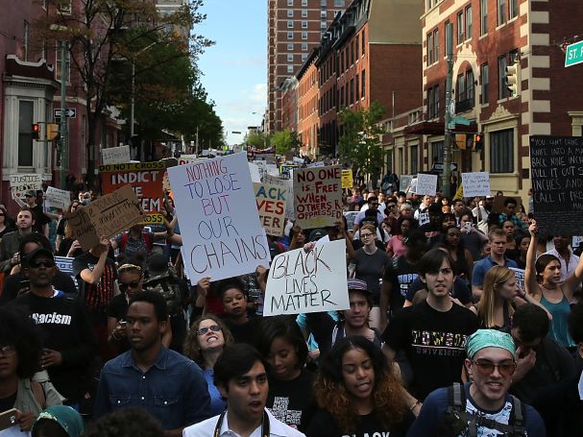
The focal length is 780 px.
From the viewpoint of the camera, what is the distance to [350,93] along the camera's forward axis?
71.5 meters

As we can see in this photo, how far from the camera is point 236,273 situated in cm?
739

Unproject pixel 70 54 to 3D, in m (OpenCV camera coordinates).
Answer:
(-10.56, -7.85, 36.73)

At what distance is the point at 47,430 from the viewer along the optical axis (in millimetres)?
3382

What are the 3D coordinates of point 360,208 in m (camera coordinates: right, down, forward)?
(1.85, -0.26, 21.07)

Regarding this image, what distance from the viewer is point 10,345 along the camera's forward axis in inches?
163

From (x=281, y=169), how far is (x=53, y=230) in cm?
2981

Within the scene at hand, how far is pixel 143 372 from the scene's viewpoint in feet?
15.6

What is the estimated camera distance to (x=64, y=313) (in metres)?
5.85

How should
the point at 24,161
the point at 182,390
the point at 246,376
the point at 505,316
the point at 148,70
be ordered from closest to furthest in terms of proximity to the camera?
the point at 246,376 → the point at 182,390 → the point at 505,316 → the point at 24,161 → the point at 148,70

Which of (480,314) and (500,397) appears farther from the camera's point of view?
(480,314)

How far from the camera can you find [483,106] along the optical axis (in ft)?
125

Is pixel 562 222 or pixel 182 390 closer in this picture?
pixel 182 390

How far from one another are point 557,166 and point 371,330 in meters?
3.88

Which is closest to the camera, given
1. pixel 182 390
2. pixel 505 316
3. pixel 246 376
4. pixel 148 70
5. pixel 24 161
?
pixel 246 376

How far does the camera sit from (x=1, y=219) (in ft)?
39.1

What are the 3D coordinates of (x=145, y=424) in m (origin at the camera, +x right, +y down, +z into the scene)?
(-0.55, 0.77, 2.94)

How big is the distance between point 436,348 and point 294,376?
4.49 ft

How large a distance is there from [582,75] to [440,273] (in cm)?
2959

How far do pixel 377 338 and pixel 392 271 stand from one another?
1.97 metres

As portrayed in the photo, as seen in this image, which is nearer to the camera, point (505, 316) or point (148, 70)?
point (505, 316)

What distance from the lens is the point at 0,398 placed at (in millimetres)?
4125

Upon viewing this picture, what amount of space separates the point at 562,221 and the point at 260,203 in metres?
4.09
